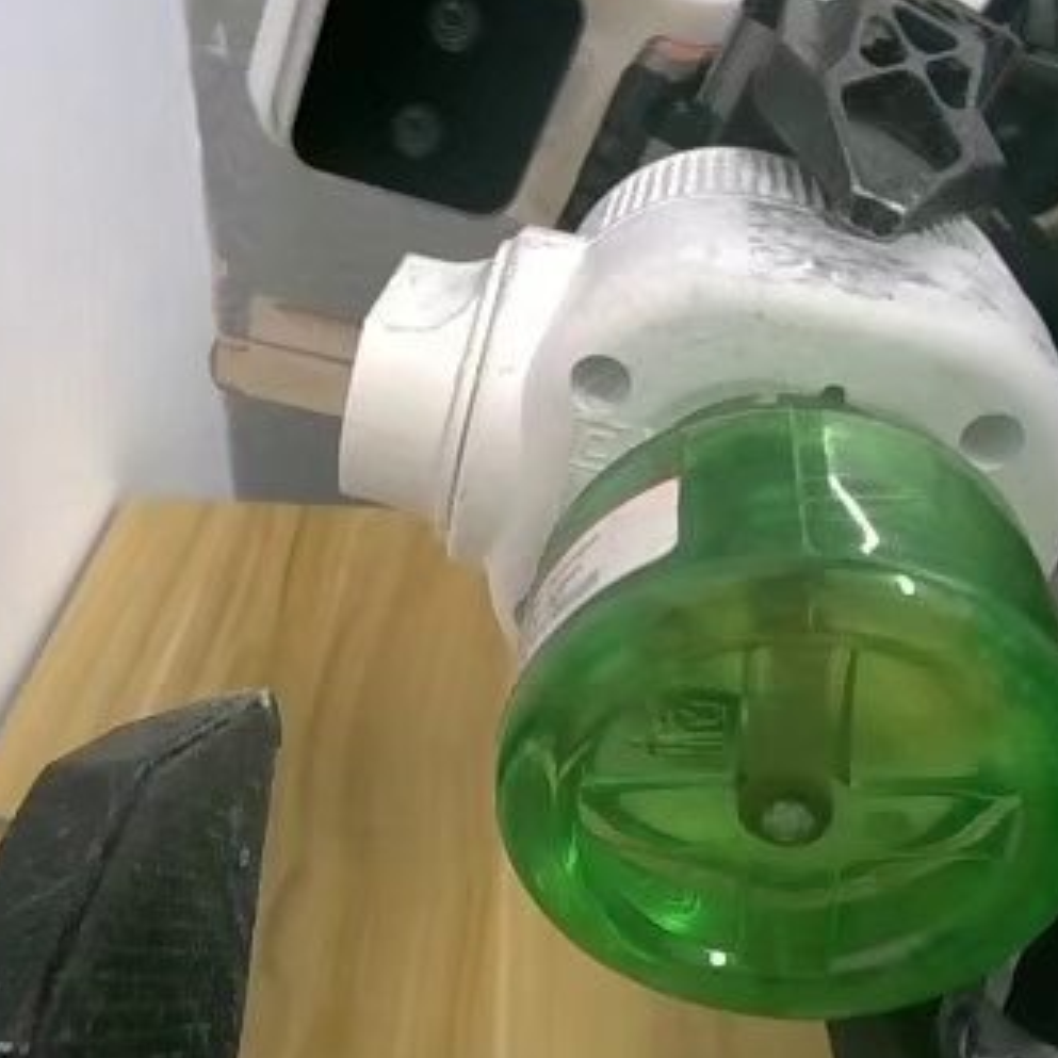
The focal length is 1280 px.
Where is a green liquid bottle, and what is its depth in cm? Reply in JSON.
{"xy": [807, 752], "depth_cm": 9.2}
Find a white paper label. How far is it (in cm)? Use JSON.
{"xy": [628, 538], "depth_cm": 9.7}
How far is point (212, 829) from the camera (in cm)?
8.9
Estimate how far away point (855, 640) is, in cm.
8.6
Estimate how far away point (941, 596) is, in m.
0.084
